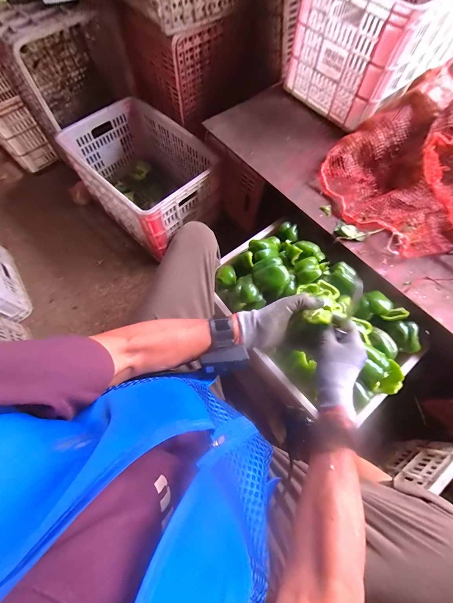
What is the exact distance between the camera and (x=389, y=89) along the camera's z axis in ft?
2.45

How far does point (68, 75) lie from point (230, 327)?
1248mm

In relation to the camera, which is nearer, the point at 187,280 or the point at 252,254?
the point at 187,280

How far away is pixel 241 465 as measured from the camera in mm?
279

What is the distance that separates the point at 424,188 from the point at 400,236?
167mm

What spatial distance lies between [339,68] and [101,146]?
0.86 metres

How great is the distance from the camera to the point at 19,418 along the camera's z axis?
15.6 cm

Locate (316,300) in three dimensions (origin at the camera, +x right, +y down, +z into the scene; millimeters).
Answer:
(142, -2, 409)

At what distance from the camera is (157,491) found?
0.661 ft

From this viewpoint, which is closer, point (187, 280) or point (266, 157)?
point (187, 280)

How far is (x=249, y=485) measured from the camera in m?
0.27

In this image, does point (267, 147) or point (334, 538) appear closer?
point (334, 538)

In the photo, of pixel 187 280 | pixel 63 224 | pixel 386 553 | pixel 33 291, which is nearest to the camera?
pixel 386 553

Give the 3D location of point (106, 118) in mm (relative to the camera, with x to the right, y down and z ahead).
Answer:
(-438, -670, 947)

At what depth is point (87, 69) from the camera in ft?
3.40

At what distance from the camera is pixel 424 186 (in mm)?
658

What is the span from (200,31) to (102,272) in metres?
0.85

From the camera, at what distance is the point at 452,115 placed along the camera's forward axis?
623 millimetres

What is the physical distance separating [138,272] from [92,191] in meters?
0.40

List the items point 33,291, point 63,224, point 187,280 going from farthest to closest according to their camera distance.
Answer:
point 63,224 → point 33,291 → point 187,280

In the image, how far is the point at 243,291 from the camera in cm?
61.6

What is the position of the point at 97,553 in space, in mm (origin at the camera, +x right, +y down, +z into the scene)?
(-70, 136, 139)

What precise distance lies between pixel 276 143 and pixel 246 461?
0.86 metres
